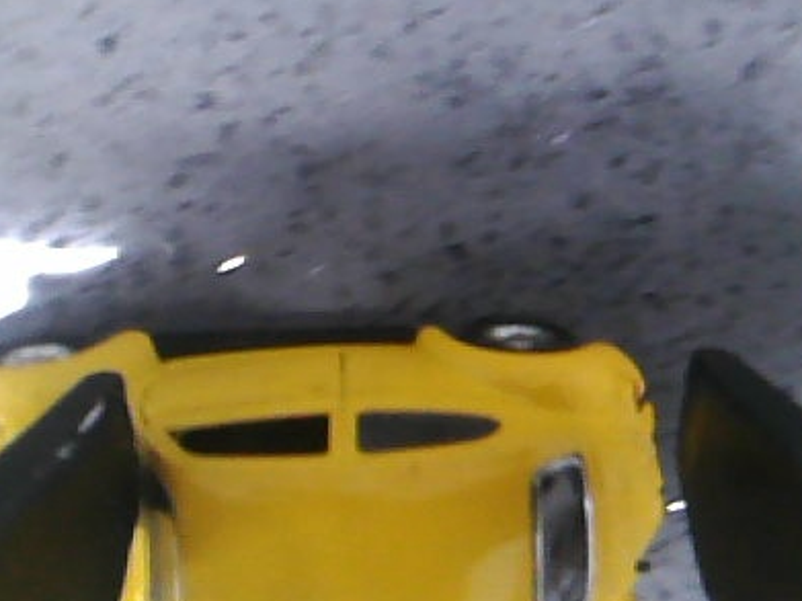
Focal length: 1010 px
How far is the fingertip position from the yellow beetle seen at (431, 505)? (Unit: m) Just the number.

0.007

